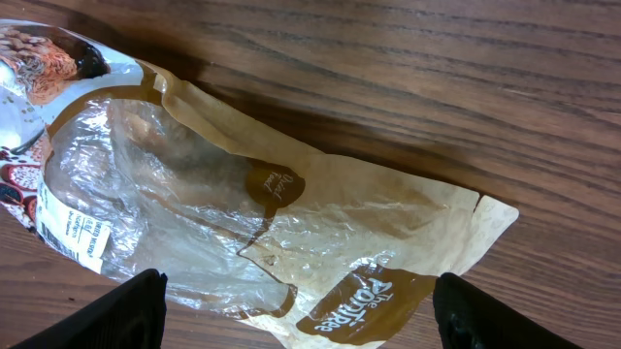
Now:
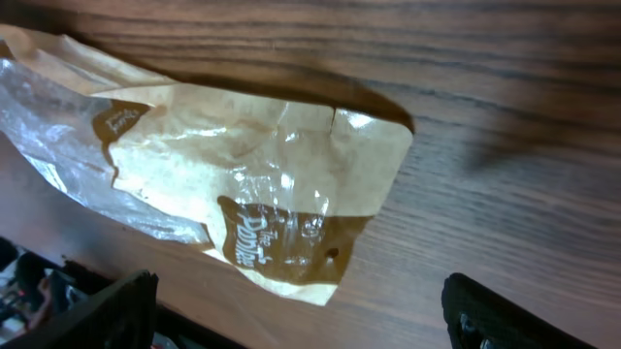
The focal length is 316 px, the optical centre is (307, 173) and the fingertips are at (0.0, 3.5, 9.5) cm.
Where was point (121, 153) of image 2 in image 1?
[290, 220]
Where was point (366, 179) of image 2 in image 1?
[475, 247]
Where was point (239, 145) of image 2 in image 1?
[413, 219]
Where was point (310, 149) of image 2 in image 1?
[461, 224]
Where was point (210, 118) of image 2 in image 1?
[385, 192]
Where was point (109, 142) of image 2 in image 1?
[275, 208]
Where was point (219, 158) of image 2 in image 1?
[395, 229]
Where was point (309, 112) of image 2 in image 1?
[468, 196]
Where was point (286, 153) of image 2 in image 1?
[448, 227]
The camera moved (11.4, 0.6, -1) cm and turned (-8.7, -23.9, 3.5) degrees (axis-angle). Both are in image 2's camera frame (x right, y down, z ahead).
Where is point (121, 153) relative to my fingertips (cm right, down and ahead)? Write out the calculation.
Same point in image 1: (290, 220)
Lens distortion: small
Corrected for the turn = (290, 220) rotated by (8.7, 23.9, -3.5) degrees = (428, 169)
Parallax in x = 428 - 121 = 307 px
Pixels from centre = 428 - 307 = 121 px
Depth = (focal length * move right - pixels from centre * move ahead) / parallax = (316 * 11.4 - 121 * (-1)) / 307 = (3602.4 - (-121)) / 307 = 3723.4 / 307 = 12.1 cm
Right of the camera = (x - centre x) * depth / focal length = (121 - 307) * 12.1 / 316 = -7.1 cm
Down from the camera = (y - centre y) * depth / focal length = (153 - 173) * 12.1 / 316 = -0.8 cm
From the fingertips = (right, down, depth) - fingertips = (-7.1, -0.8, 12.1) - (0.0, 3.5, 9.5) = (-7.1, -4.3, 2.6) cm
If I closed now, would that point be between the fingertips? no
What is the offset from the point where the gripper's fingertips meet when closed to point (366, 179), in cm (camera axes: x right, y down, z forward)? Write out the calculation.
Same point in image 1: (475, 247)
Lens distortion: small
Corrected for the turn = (475, 247) rotated by (8.7, 23.9, -3.5) degrees = (705, 198)
Parallax in x = 705 - 366 = 339 px
Pixels from centre = 705 - 307 = 398 px
Depth = (focal length * move right - pixels from centre * move ahead) / parallax = (316 * 11.4 - 398 * (-1)) / 339 = (3602.4 - (-398)) / 339 = 4000.4 / 339 = 11.8 cm
Right of the camera = (x - centre x) * depth / focal length = (366 - 307) * 11.8 / 316 = 2.2 cm
Down from the camera = (y - centre y) * depth / focal length = (179 - 173) * 11.8 / 316 = 0.2 cm
From the fingertips = (right, down, depth) - fingertips = (2.2, 0.2, 11.8) - (0.0, 3.5, 9.5) = (2.2, -3.3, 2.3) cm
If I closed now, would that point be between the fingertips? no
